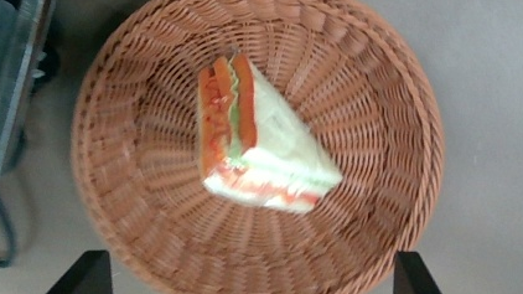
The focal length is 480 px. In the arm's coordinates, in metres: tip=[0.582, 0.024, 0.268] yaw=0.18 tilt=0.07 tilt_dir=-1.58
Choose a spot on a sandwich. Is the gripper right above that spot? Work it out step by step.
Sandwich: at (258, 137)
Going straight down, the gripper lands at: (276, 123)
Error right in the picture ≈ -0.009 m
Error up in the picture ≈ -0.001 m
Picture right, in the arm's axes = (cos(yaw), sin(yaw)) = (cos(0.18), sin(0.18)) = (0.984, 0.179)
Picture up, in the arm's axes = (-sin(yaw), cos(yaw)) = (-0.179, 0.984)
Move = error right * picture right + error up * picture up = -0.009 * (0.984, 0.179) + (-0.001) * (-0.179, 0.984) = (-0.009, -0.003) m
New position = tip + move = (0.582, 0.024) + (-0.009, -0.003) = (0.573, 0.021) m
Length of the move = sqrt((-0.009)^2 + (-0.003)^2) = 0.009 m
Lined up (within 0.02 m)? 0.009 < 0.02, so yes
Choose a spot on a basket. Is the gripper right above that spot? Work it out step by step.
Basket: at (388, 75)
Going straight down, the gripper lands at: (276, 123)
Error right in the picture ≈ 0.086 m
Error up in the picture ≈ 0.024 m
Picture right, in the arm's axes = (cos(yaw), sin(yaw)) = (cos(0.18), sin(0.18)) = (0.984, 0.179)
Picture up, in the arm's axes = (-sin(yaw), cos(yaw)) = (-0.179, 0.984)
Move = error right * picture right + error up * picture up = 0.086 * (0.984, 0.179) + 0.024 * (-0.179, 0.984) = (0.080, 0.039) m
New position = tip + move = (0.582, 0.024) + (0.080, 0.039) = (0.662, 0.063) m
Length of the move = sqrt(0.080^2 + 0.039^2) = 0.089 m
Lined up (within 0.02 m)? 0.089 >= 0.02, so no
